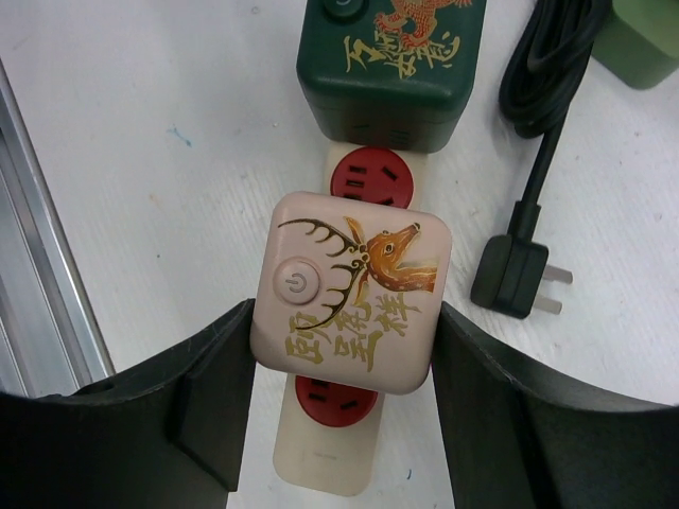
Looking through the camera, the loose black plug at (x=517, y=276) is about 0.178 metres away.
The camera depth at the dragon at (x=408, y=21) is 0.127 metres.
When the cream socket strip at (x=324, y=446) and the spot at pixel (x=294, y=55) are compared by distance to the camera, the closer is the cream socket strip at (x=324, y=446).
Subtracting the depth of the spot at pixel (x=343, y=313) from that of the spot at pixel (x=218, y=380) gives -0.026 metres.
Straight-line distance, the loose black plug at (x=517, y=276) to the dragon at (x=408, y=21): 0.109 metres.
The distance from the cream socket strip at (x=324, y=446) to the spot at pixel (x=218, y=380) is 0.084 metres.
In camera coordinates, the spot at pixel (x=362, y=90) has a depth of 0.129 metres.
